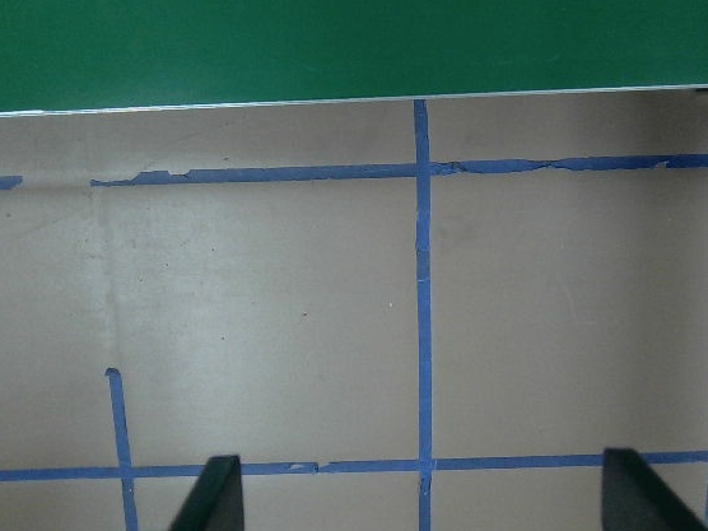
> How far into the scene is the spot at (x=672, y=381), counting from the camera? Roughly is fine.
around 46 cm
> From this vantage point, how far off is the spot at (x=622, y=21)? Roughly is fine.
around 34 cm
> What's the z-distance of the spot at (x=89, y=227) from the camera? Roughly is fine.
around 46 cm
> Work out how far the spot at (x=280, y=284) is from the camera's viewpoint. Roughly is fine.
around 46 cm
